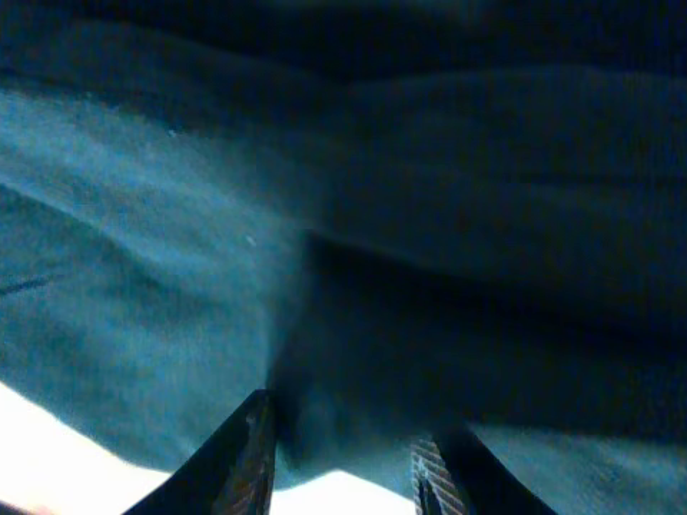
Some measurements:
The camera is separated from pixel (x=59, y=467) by 21.6 centimeters.
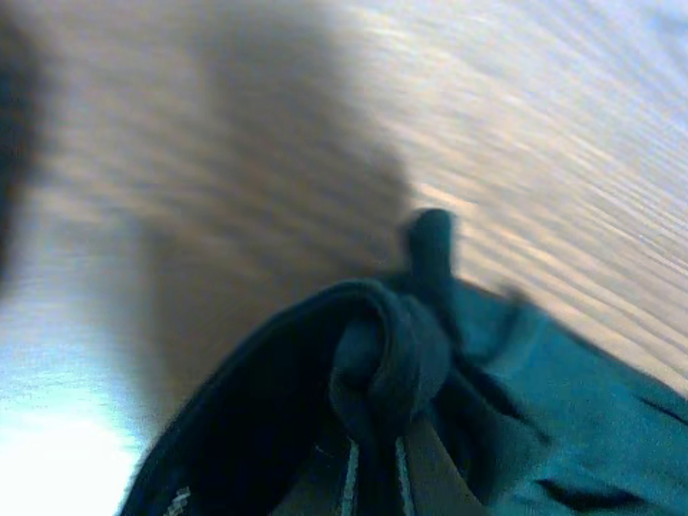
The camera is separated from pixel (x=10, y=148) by 16.7 centimeters.
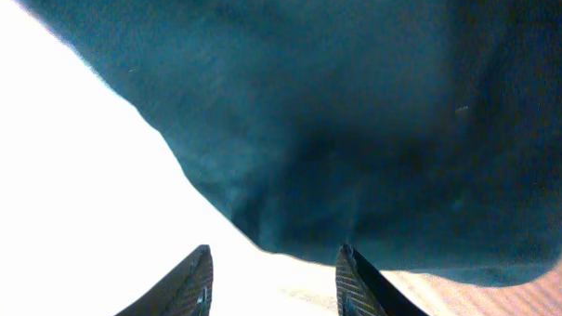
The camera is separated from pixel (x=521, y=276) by 13.9 centimeters.
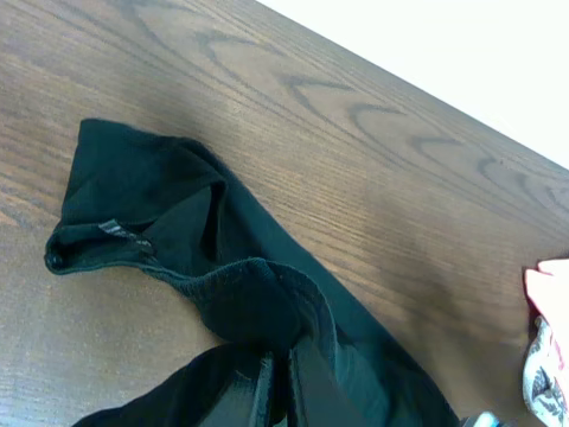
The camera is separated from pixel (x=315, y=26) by 50.4 centimeters.
